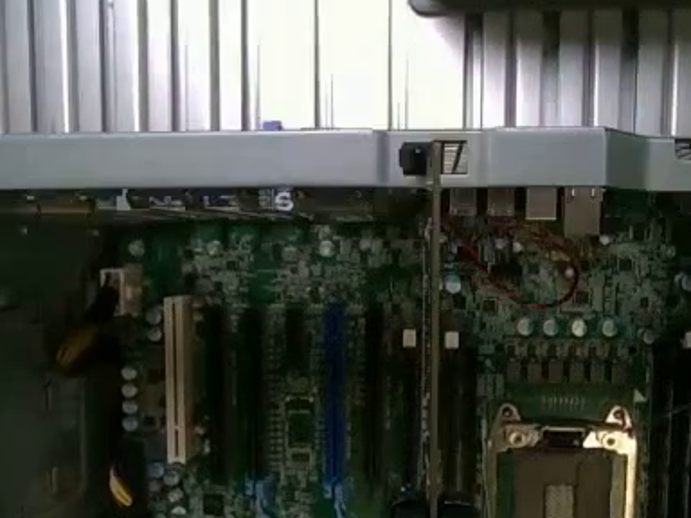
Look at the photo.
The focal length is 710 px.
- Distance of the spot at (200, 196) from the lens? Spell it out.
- Twenty-five centimetres.
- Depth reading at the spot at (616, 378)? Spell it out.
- Thirty-four centimetres.
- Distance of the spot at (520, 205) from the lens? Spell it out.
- Thirty-four centimetres.
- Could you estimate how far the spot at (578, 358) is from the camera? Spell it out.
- Thirty-five centimetres.
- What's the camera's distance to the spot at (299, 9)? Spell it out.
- Thirty-eight centimetres.
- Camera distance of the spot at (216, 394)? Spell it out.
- Thirty-seven centimetres.
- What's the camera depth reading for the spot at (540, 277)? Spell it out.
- Thirty-five centimetres.
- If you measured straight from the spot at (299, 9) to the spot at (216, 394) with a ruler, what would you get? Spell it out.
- Twenty-one centimetres.
